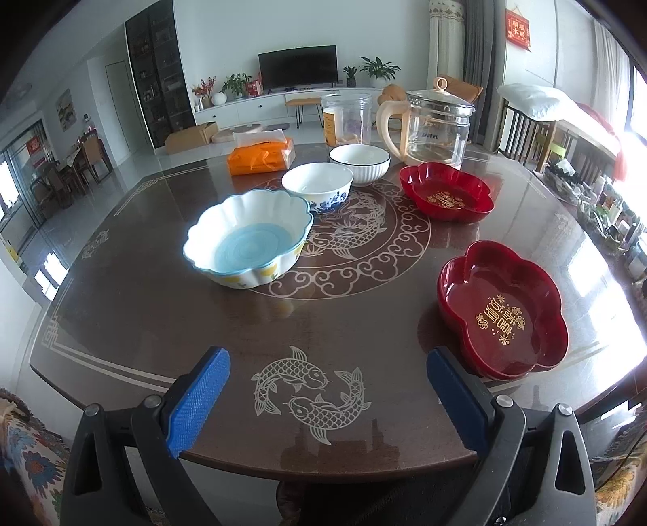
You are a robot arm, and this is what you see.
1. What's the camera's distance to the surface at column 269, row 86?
Roughly 2.158 meters.
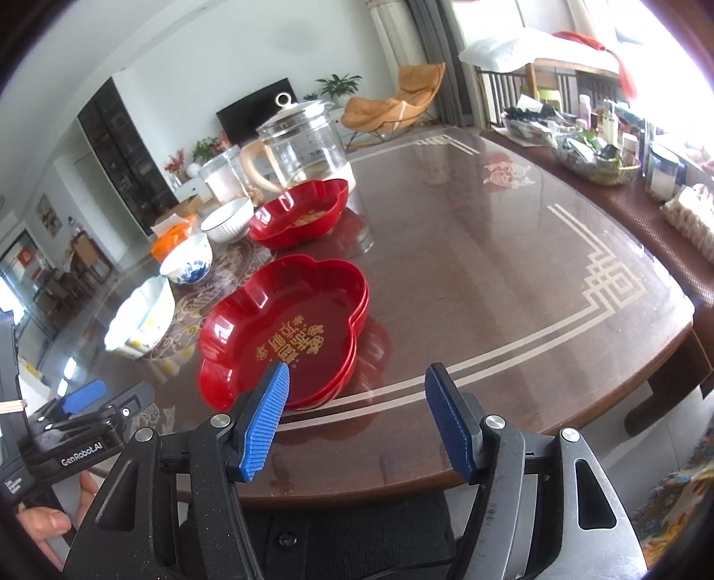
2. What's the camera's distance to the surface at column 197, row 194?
Roughly 2.669 meters.
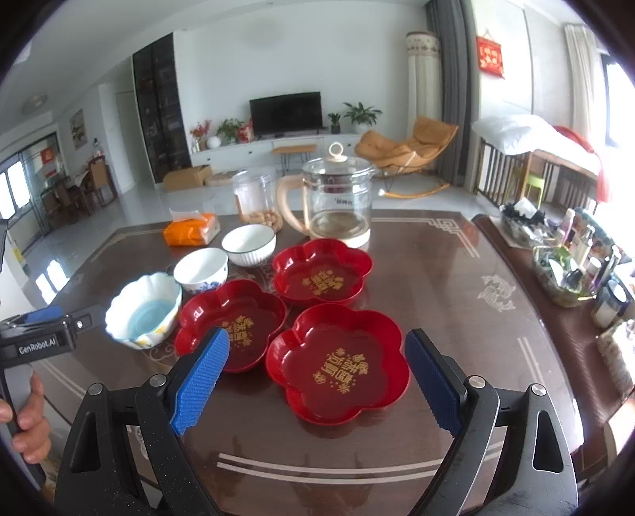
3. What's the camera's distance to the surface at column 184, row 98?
Roughly 2.295 meters.
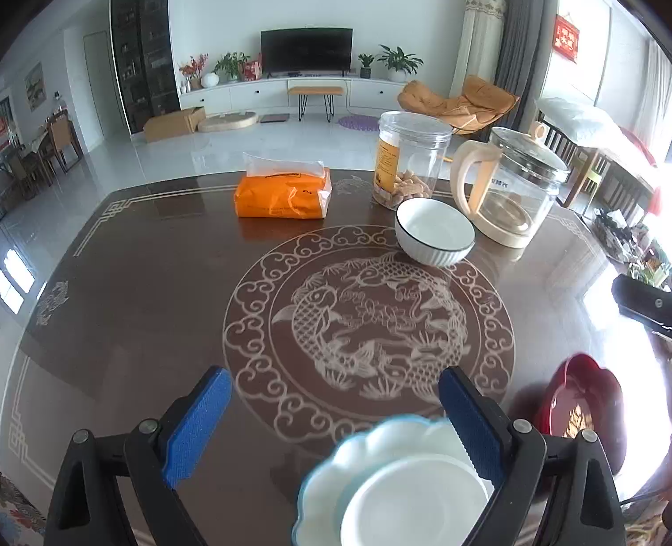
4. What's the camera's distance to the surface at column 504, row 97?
Roughly 1.446 meters.
